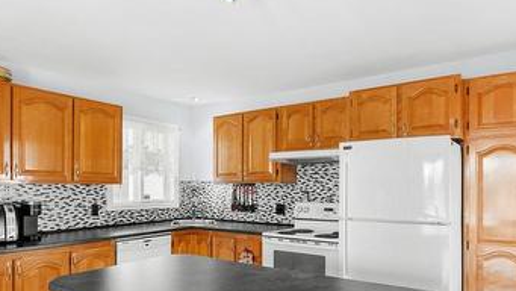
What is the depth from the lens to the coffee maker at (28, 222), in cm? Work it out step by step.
Opposite edges: (27, 202), (27, 242)
Physical size across the line of sight ≈ 32.1 cm
Size in the image = 242 - 202 = 40 px
Focal length ≈ 390 px
Depth = focal length · physical size / size in the image = 390 · 32.1 / 40 = 313.0 cm
